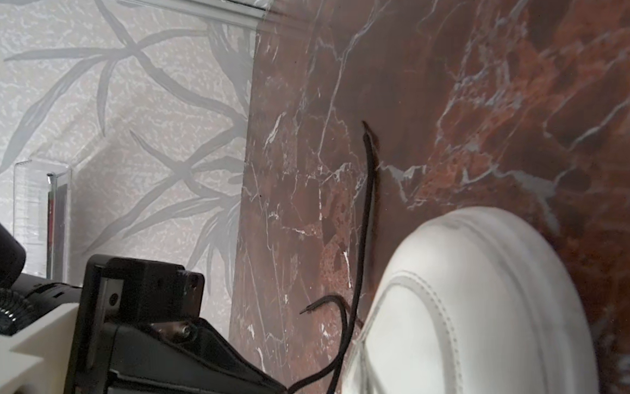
line length the surface at (x=187, y=215) to the surface at (x=416, y=116): 25.9 in.
the surface at (x=222, y=374) camera distance: 6.3 in.
greater camera distance (the surface at (x=92, y=350), the surface at (x=187, y=215)): The surface at (x=187, y=215).
